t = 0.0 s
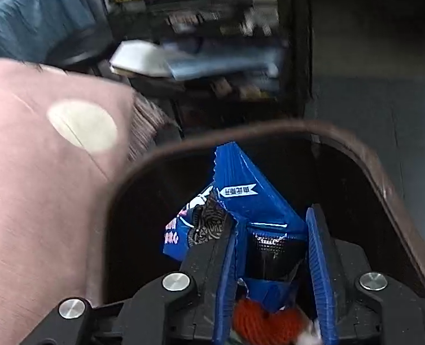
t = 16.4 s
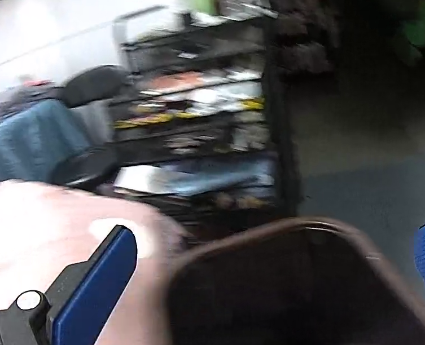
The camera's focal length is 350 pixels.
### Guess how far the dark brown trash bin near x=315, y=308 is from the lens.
0.394 metres

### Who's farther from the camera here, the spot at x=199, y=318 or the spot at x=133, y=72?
the spot at x=133, y=72

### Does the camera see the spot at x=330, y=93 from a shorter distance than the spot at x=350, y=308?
no

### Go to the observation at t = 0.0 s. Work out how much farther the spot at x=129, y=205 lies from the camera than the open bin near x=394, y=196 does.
0.064 metres

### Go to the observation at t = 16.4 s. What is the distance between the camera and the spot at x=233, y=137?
0.685 metres

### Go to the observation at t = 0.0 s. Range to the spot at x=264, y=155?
0.289 metres

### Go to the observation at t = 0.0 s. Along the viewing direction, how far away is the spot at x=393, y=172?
1.004 metres

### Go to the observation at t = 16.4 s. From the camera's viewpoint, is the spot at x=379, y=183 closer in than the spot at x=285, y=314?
no

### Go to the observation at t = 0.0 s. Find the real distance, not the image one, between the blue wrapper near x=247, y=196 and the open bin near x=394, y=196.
0.142 metres

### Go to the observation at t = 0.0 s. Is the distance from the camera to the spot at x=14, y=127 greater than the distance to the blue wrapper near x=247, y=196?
yes

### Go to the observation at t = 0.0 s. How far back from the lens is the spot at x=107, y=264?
0.222 metres

